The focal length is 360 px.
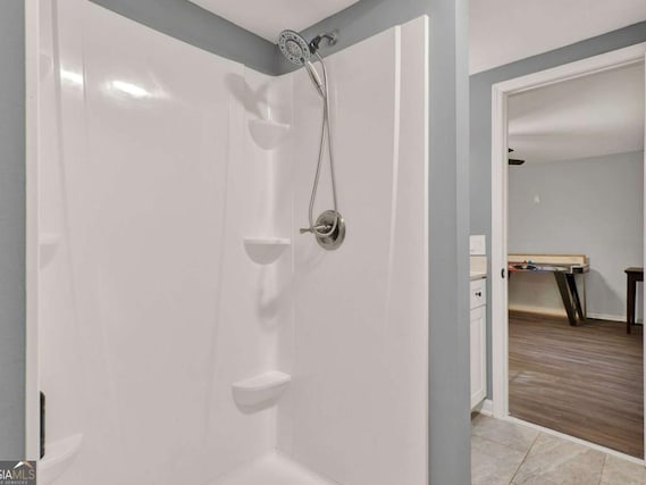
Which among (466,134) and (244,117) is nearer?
(466,134)

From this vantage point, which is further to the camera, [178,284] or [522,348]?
[522,348]

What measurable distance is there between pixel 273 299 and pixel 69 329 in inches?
36.3

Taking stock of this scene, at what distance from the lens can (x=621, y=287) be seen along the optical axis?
5297mm

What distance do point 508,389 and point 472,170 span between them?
160 cm

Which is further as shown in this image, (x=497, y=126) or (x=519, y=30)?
(x=497, y=126)

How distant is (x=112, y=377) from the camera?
4.68 ft

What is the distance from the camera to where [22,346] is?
46 centimetres

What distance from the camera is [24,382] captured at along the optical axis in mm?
462

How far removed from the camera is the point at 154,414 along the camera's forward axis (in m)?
1.54

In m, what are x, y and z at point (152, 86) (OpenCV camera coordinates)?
(-0.73, -0.66, 1.54)

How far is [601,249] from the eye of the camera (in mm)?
5494

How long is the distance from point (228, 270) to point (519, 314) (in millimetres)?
5540

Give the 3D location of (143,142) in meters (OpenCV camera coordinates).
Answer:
(-0.75, -0.42, 1.52)

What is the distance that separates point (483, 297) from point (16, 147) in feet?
8.23

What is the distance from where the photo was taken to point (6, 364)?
17.7 inches

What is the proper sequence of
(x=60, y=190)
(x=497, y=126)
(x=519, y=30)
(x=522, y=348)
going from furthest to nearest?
(x=522, y=348) > (x=497, y=126) > (x=519, y=30) > (x=60, y=190)

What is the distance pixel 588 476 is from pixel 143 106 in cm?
275

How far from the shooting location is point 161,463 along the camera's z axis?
154 cm

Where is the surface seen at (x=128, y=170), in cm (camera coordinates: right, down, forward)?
(-79, -29, 148)

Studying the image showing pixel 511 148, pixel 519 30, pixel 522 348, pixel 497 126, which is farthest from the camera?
pixel 511 148

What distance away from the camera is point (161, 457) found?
155 centimetres

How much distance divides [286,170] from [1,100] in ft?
5.02
